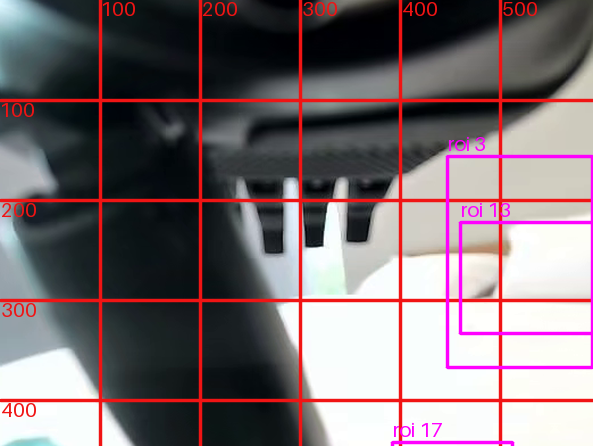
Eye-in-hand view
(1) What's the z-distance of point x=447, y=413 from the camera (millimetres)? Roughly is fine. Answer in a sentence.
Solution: Its depth is about 409 millimeters.
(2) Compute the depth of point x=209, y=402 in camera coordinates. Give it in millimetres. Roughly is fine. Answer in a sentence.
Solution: The depth is 67 millimeters.
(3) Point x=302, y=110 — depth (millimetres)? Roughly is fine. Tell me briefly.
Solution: 67 millimeters or so.
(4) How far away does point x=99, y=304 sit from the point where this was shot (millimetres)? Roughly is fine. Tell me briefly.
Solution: Roughly 63 millimeters.
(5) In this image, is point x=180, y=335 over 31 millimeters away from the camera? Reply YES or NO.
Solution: YES.
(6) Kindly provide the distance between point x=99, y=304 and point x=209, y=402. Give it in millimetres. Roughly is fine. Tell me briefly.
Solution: Somewhere around 28 millimeters.
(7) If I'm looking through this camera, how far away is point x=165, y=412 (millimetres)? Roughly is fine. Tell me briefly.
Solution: Estimated at 67 millimeters.
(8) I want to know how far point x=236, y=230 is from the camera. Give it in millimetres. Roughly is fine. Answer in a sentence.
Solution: It's roughly 69 millimeters from the lens.
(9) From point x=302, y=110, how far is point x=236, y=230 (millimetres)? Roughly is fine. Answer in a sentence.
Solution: It's about 26 millimeters.
